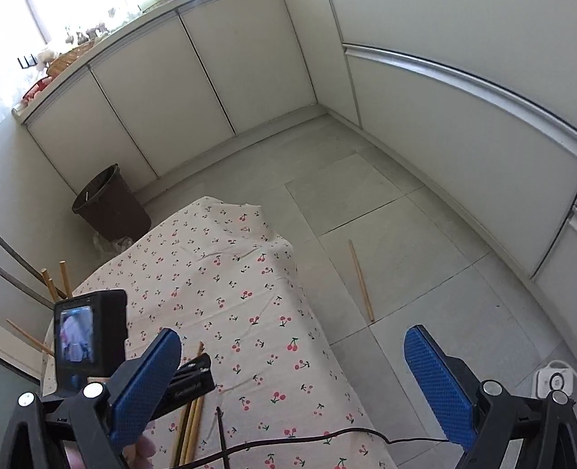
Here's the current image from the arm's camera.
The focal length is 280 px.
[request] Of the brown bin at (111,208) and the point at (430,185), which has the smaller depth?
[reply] The point at (430,185) is nearer.
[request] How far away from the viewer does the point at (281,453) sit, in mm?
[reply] Roughly 226 millimetres from the viewpoint.
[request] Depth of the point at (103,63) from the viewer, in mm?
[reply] 749 millimetres or so.
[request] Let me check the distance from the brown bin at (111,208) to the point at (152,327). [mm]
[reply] Roughly 717 millimetres in a straight line.
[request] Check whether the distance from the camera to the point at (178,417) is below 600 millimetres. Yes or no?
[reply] yes
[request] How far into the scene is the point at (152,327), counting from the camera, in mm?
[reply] 388 millimetres.
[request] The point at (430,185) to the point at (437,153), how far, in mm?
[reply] Roughly 167 millimetres in a straight line.
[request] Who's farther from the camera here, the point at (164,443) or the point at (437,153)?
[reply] The point at (437,153), it's more distant.
